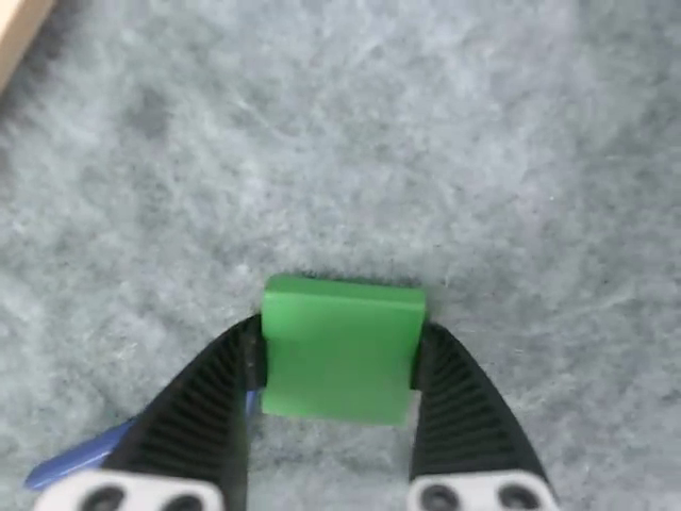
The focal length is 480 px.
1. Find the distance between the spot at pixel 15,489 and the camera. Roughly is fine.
14 cm
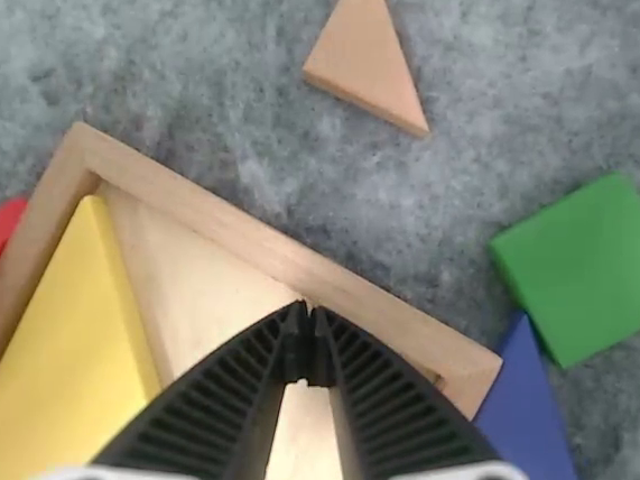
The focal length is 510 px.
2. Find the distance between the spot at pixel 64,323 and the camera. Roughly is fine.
14 cm
